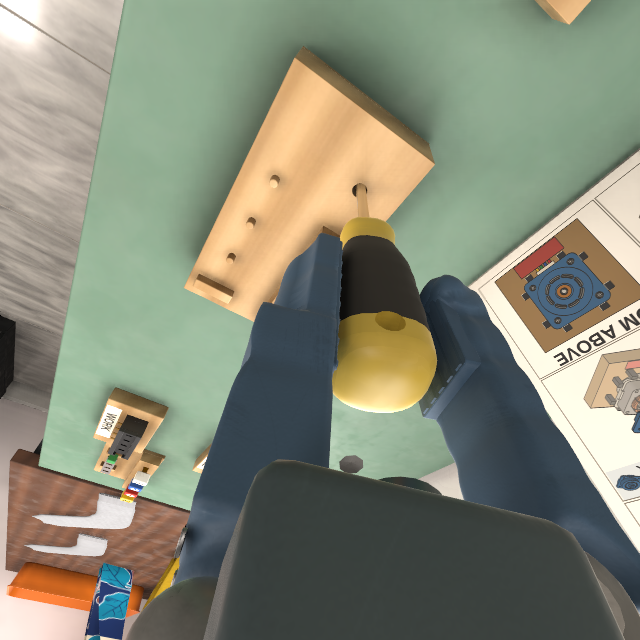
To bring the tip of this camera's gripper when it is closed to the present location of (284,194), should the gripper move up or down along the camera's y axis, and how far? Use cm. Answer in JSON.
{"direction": "up", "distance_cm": 6.7}

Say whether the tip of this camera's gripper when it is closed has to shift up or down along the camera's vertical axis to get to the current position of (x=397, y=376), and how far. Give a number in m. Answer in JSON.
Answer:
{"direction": "down", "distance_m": 0.033}

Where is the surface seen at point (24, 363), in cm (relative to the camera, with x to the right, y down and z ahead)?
(-147.6, 21.7, 187.7)

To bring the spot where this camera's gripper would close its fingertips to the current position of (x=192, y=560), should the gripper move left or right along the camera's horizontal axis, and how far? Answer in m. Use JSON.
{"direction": "left", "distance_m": 0.023}

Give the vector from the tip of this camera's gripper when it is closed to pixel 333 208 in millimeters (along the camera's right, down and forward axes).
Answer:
(4, -58, 107)

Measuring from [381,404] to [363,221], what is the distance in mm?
93

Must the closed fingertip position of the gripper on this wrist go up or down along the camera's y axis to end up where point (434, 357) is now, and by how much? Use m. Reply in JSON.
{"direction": "down", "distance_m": 0.029}

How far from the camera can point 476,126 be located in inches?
9.69

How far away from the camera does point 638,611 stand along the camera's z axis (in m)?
0.068

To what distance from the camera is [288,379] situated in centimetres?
7.6

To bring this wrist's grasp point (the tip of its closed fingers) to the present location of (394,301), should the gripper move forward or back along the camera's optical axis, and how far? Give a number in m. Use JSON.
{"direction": "back", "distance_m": 0.034}

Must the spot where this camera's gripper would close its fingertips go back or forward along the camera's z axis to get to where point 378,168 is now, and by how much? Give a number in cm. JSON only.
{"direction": "forward", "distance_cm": 8.6}

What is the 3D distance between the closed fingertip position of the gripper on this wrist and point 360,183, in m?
0.120

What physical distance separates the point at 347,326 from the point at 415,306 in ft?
0.083

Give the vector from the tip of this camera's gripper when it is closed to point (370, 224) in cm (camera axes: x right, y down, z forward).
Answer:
(1.8, -2.5, 2.0)

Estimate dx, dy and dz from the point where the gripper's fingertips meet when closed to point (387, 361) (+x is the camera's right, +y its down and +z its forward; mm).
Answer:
(13, 29, -49)

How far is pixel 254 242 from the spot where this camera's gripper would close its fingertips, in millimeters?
149

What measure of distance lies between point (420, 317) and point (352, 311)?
2.1 cm

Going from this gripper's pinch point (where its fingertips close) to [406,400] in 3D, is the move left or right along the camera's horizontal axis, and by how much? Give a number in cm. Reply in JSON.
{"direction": "right", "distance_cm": 2.0}

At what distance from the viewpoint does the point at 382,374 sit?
0.333 ft
